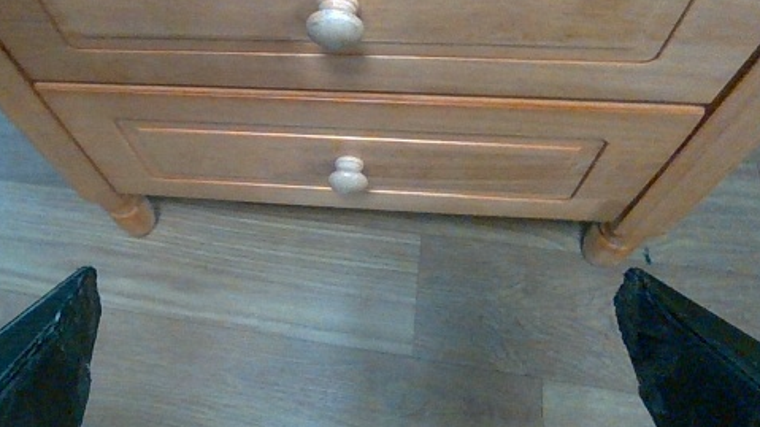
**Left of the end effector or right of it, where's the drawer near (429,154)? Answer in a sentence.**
To line up with the drawer near (429,154), the gripper must shift right.

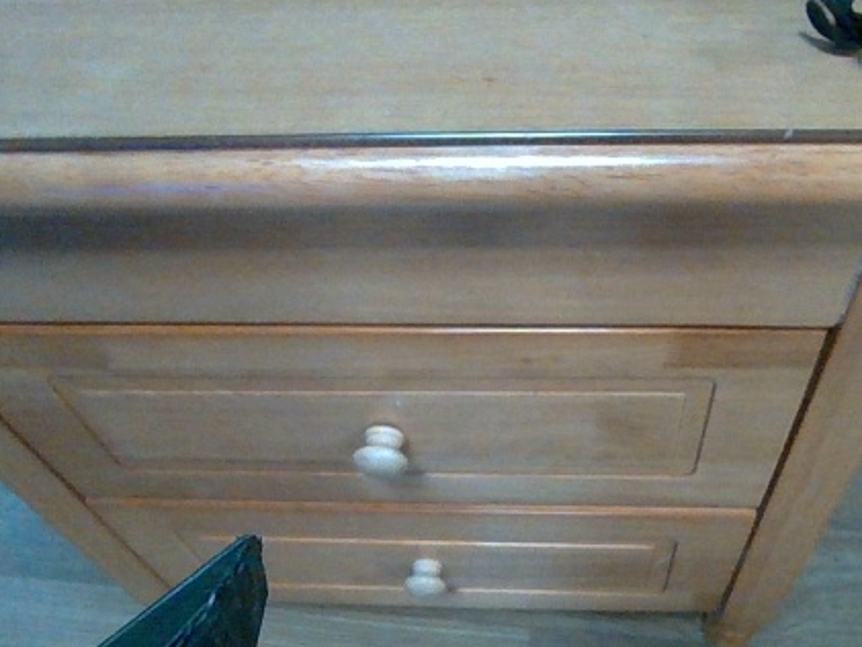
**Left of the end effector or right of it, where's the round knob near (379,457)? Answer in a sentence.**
To line up with the round knob near (379,457), the gripper must shift left.

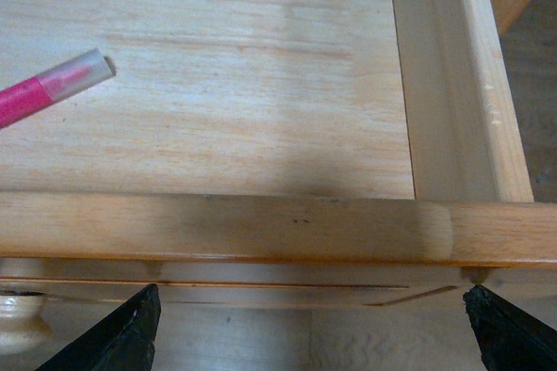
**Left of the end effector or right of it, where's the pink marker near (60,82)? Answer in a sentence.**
To line up with the pink marker near (60,82), the gripper must shift left.

